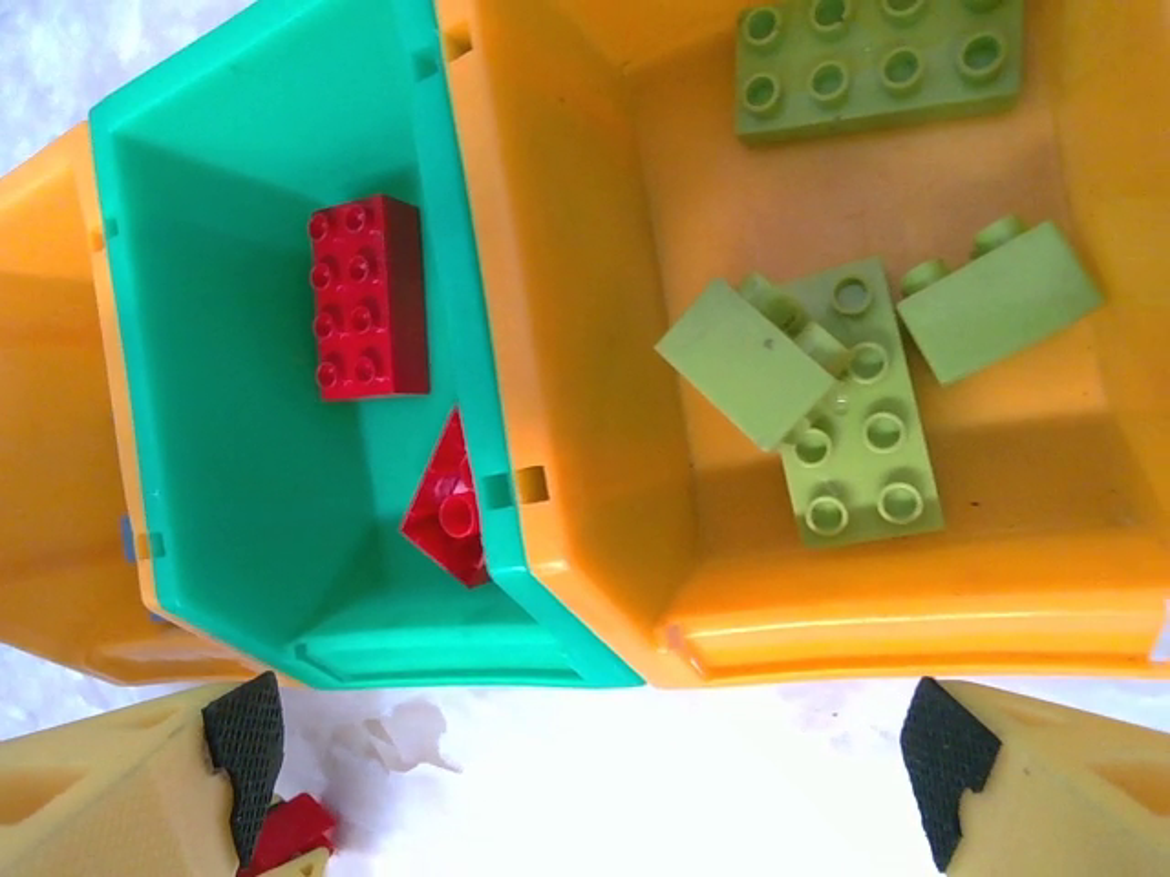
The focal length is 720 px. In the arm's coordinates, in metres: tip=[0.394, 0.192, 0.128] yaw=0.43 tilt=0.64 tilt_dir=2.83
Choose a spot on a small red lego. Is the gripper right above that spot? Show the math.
Small red lego: pixel (368, 242)
Where the gripper would land: (750, 594)
Error right in the image ≈ -0.129 m
Error up in the image ≈ 0.096 m
Image right, in the arm's axes = (cos(yaw), sin(yaw)) = (cos(0.43), sin(0.43)) = (0.909, 0.417)
Image up, in the arm's axes = (-sin(yaw), cos(yaw)) = (-0.417, 0.909)
Move = error right * image right + error up * image up = -0.129 * (0.909, 0.417) + 0.096 * (-0.417, 0.909) = (-0.157, 0.033) m
Goal = tip + move = (0.394, 0.192) + (-0.157, 0.033) = (0.237, 0.225) m
Length of the move = sqrt((-0.157)^2 + 0.033^2) = 0.160 m
Lined up (within 0.02 m)? 0.160 >= 0.02, so no
